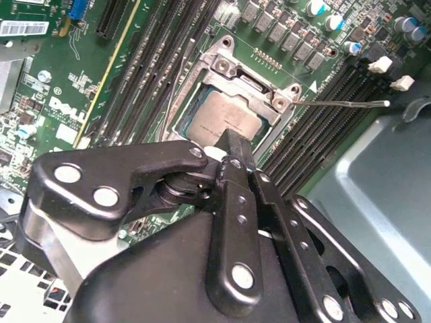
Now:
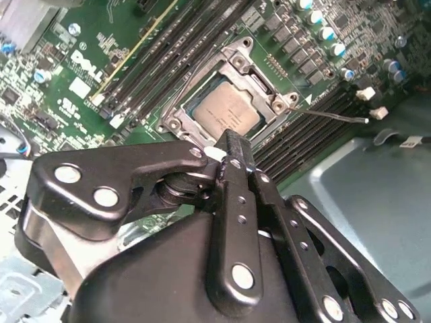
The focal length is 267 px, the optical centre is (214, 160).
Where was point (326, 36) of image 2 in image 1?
[317, 10]
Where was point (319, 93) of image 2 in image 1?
[324, 77]
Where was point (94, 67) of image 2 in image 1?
[74, 109]
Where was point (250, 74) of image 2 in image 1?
[238, 76]
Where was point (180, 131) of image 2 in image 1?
hidden
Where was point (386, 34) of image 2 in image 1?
out of view
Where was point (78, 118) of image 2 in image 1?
hidden
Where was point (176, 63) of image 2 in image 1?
[156, 84]
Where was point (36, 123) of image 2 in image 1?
hidden
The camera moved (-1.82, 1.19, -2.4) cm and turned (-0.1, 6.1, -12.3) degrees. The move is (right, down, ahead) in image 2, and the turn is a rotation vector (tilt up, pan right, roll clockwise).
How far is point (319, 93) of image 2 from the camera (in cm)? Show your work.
Same point in image 1: (324, 77)
Lens distortion: small
With the camera's turn undone = (324, 77) rotated by (0.1, -6.1, 12.3) degrees = (307, 101)
Disparity in x = 307 - 319 = -12 px
Pixels from centre = 307 - 214 = 93 px
Depth = (focal length × move right - pixels from centre × move ahead) / disparity = (267 × (-1.82) - 93 × (-2.4)) / (-12) = (-485.94 - (-223.2)) / (-12) = -262.74 / (-12) = 21.9 cm
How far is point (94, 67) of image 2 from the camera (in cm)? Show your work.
Same point in image 1: (74, 109)
Lens distortion: small
With the camera's turn undone = (74, 109) rotated by (0.1, -6.1, 12.3) degrees = (51, 72)
Disparity in x = 51 - 94 = -43 px
Pixels from centre = 51 - 214 = -163 px
Depth = (focal length × move right - pixels from centre × move ahead) / disparity = (267 × (-1.82) - (-163) × (-2.4)) / (-43) = (-485.94 - 391.2) / (-43) = -877.14 / (-43) = 20.4 cm
